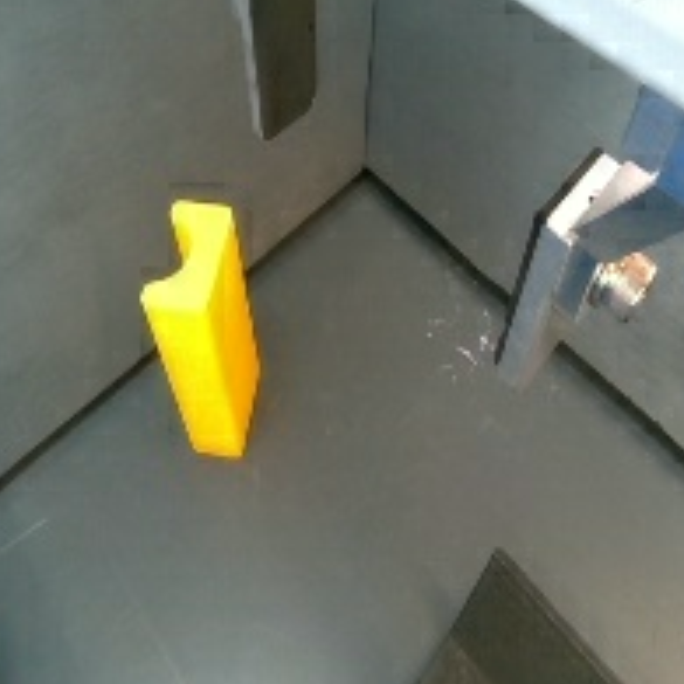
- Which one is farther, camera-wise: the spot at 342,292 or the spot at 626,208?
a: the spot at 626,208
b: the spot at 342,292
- b
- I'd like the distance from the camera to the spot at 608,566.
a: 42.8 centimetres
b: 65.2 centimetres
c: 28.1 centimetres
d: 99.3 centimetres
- c
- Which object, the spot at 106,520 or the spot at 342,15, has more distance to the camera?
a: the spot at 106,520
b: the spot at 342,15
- b
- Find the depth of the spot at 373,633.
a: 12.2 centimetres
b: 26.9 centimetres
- b
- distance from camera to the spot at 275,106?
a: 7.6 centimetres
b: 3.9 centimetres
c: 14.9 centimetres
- c
